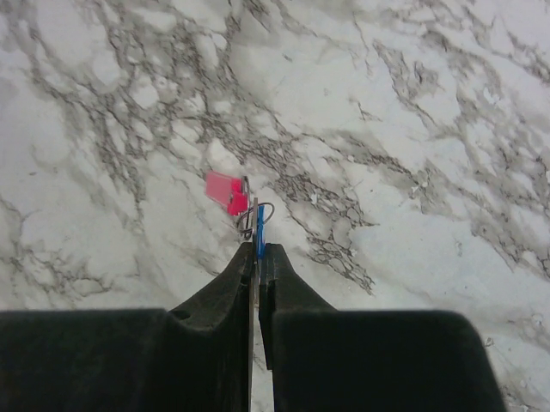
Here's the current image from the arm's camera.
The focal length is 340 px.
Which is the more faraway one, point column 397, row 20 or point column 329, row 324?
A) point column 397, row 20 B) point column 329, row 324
A)
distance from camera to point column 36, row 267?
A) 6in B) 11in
B)
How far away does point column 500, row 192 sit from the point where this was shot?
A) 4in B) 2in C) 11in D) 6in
C)
